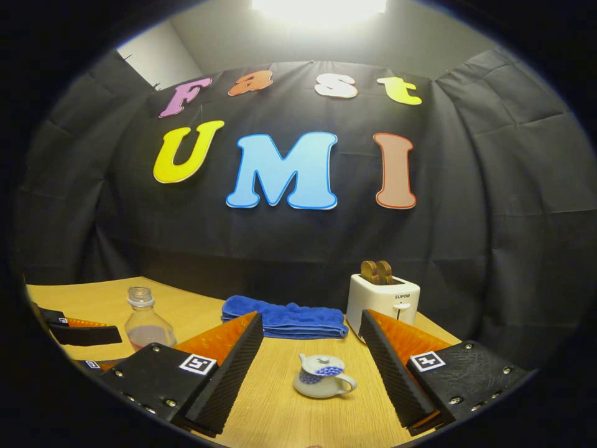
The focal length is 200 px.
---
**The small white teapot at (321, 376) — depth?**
0.182 meters

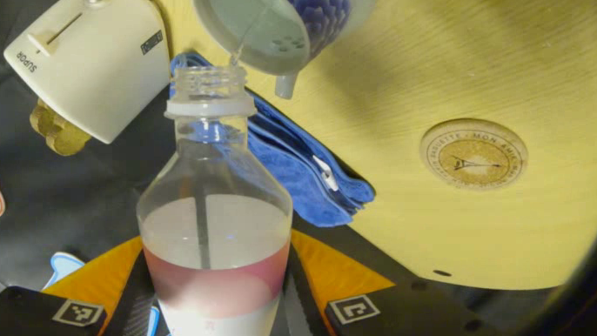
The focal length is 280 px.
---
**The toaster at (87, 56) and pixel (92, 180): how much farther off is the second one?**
0.181 meters

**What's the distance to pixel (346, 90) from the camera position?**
0.235 meters

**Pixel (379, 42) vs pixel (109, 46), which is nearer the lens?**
pixel (379, 42)

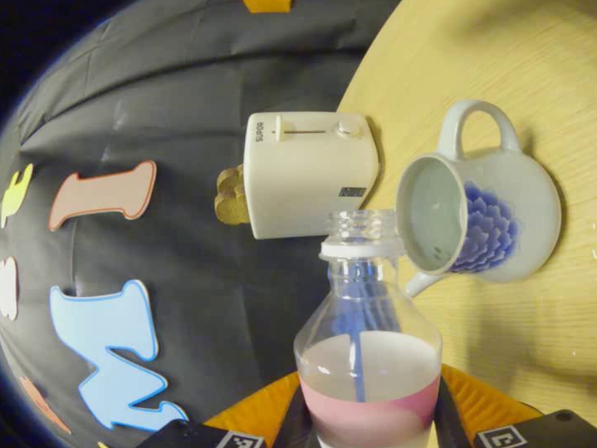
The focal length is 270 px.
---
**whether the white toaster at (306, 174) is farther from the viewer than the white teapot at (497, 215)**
yes

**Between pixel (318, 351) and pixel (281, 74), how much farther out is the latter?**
0.518 meters

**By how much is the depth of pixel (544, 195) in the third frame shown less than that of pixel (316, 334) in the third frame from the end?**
0.313 meters

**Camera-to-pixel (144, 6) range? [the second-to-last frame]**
0.203 meters

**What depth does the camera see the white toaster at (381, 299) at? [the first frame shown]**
0.346 meters

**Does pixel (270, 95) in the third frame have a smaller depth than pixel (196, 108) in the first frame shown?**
yes

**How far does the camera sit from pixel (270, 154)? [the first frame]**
0.626 meters

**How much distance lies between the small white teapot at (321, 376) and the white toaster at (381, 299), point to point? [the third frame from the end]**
0.221 meters

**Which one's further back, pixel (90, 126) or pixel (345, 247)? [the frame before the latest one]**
pixel (345, 247)

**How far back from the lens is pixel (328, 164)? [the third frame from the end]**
0.614 meters

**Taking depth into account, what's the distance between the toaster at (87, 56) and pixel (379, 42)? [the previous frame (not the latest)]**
0.253 meters

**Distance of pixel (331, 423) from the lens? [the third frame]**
0.080 meters

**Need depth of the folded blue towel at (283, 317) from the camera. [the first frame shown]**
0.459 meters

